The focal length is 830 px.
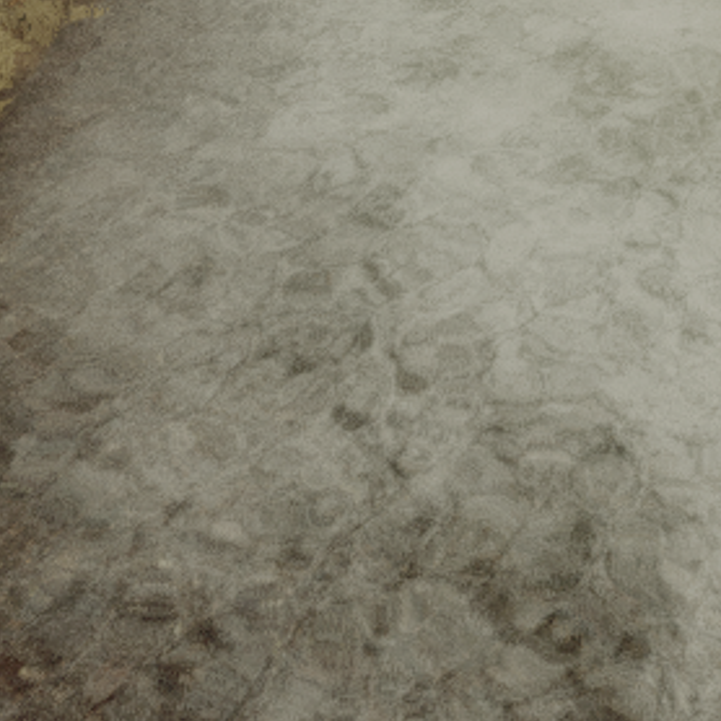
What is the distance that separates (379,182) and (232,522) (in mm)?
2368

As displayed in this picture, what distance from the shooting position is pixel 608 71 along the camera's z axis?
5.83m

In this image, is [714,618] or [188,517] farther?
[188,517]

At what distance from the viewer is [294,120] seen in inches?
220

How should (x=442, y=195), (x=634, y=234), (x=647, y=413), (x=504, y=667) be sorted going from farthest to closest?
(x=442, y=195) > (x=634, y=234) > (x=647, y=413) > (x=504, y=667)

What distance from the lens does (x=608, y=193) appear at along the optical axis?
483cm

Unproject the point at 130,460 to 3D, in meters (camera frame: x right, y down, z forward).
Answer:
(-0.97, 0.39, 3.77)

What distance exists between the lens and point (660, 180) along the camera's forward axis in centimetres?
488

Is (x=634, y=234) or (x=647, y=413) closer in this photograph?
(x=647, y=413)

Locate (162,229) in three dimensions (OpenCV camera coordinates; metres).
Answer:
(-1.15, -0.79, 4.85)

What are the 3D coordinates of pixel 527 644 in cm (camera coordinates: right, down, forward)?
(59, 94, 313)

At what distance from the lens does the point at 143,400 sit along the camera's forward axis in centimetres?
398

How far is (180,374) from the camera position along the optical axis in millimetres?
4076

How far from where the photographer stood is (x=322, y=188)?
5.03m

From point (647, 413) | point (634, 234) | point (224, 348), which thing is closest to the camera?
point (647, 413)

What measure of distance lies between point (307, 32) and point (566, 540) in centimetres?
481

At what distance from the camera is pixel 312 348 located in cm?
413

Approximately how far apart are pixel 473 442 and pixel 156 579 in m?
1.36

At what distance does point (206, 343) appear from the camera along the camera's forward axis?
13.8 ft

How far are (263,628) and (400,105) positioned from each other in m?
3.71

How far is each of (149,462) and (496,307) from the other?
180 centimetres

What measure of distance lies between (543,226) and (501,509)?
1.84m
